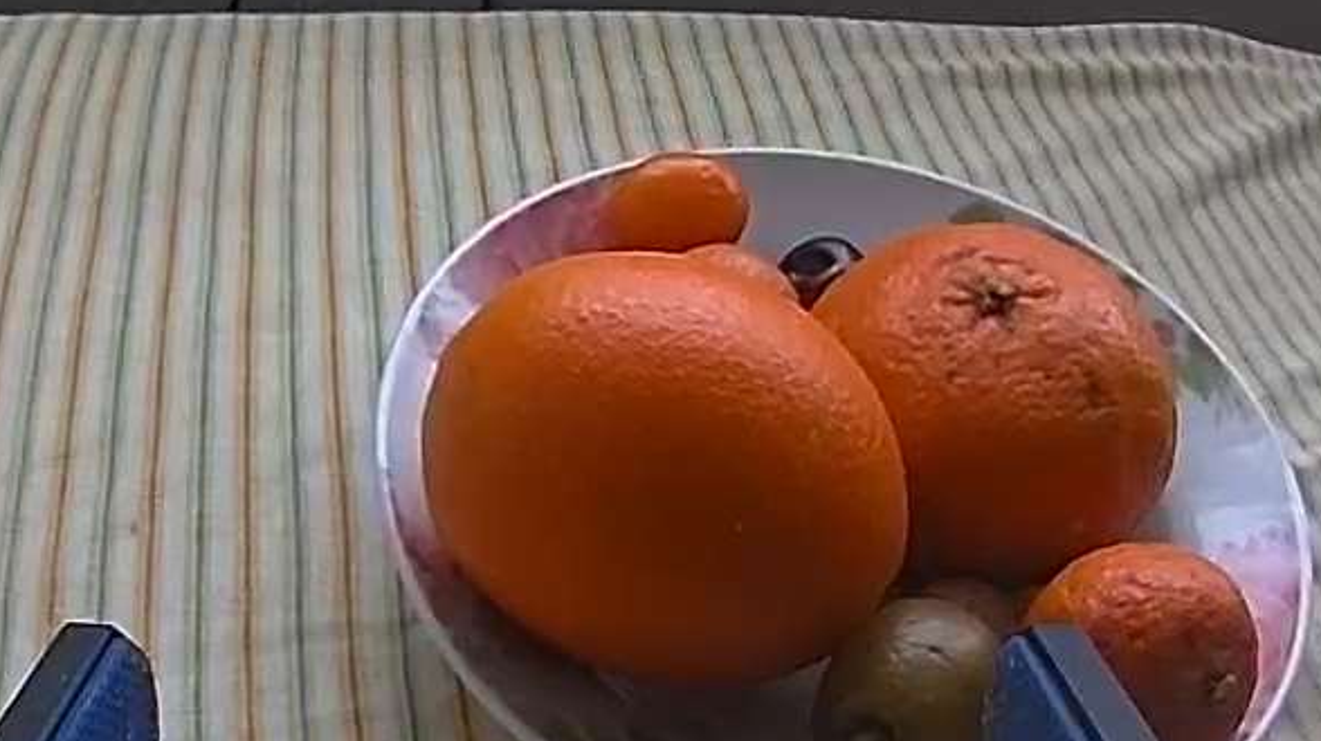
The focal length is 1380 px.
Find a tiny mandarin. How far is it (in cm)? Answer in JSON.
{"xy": [679, 203], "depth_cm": 28.2}
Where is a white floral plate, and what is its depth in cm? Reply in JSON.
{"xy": [1263, 461], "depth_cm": 25.0}
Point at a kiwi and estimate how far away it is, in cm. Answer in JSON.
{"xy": [908, 708], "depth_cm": 18.9}
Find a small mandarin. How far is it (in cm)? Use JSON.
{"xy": [1151, 623], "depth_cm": 18.3}
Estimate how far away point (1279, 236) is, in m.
0.364
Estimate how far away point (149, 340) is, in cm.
29.1
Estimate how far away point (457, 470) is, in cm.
19.7
